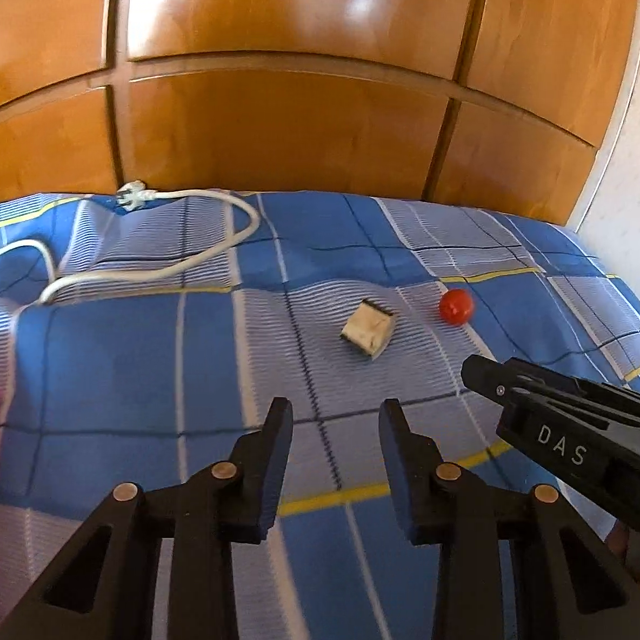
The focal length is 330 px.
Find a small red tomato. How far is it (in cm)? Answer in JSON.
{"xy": [455, 305], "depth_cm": 23.7}
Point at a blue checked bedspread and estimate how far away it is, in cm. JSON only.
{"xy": [140, 383], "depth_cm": 16.5}
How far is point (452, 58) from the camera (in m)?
0.281
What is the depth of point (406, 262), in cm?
29.1
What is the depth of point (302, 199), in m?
0.327
